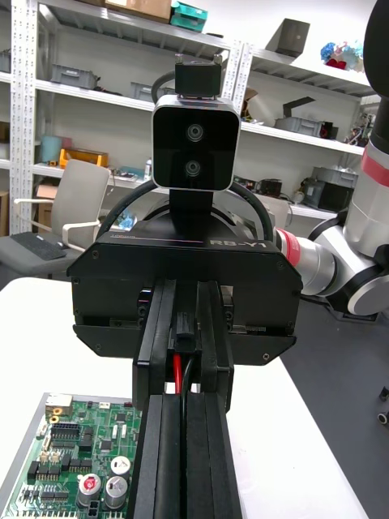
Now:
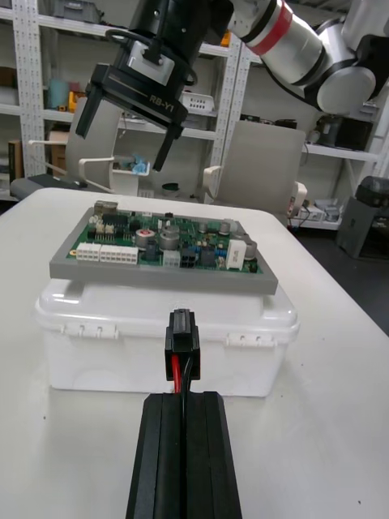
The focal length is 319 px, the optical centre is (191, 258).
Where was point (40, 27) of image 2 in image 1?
[37, 90]
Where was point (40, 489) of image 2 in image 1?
out of view
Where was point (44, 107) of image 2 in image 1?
[35, 162]
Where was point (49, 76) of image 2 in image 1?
[42, 131]
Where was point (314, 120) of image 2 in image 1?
[299, 181]
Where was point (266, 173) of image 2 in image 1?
hidden
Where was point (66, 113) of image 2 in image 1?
[56, 169]
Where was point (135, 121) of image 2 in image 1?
[124, 179]
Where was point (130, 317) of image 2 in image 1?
out of view
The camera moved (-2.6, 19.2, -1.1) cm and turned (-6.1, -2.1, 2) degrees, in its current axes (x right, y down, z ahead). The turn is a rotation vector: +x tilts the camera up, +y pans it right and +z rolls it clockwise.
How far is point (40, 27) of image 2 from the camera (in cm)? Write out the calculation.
In image 1: (37, 90)
Lens distortion: too large to triangulate
Estimated depth ≈ 223.0 cm
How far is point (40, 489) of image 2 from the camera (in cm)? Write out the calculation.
In image 1: out of view, so can't triangulate
Estimated depth ≈ 24.1 cm
